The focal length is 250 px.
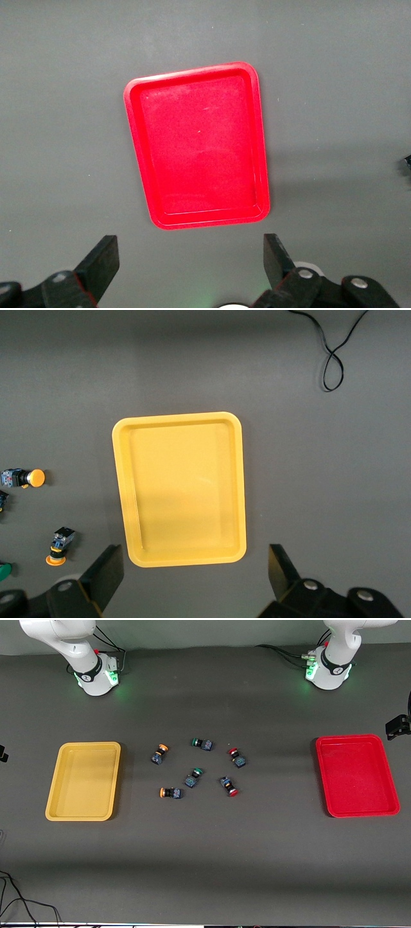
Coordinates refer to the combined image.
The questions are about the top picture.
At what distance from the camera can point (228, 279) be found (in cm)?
62.0

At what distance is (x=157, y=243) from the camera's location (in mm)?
608

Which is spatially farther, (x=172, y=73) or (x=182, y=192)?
(x=182, y=192)

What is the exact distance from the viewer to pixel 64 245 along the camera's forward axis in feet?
2.069

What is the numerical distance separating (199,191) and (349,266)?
1.316ft

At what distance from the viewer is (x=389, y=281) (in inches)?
23.08

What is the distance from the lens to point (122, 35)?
48.9 cm

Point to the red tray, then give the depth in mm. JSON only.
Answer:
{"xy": [199, 84], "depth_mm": 501}

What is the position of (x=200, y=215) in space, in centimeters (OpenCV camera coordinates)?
(-1.7, 13.5, 56.7)

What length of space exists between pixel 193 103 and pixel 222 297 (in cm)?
49.3

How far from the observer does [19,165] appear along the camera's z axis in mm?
581

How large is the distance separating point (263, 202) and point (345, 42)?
1.151 feet

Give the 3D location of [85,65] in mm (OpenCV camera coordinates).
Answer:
(-252, -189, 509)

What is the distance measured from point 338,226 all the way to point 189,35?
521mm

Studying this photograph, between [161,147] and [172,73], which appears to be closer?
[172,73]

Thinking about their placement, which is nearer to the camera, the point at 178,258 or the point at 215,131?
the point at 215,131

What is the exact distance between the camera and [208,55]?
0.486 metres

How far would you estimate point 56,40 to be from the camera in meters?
0.500
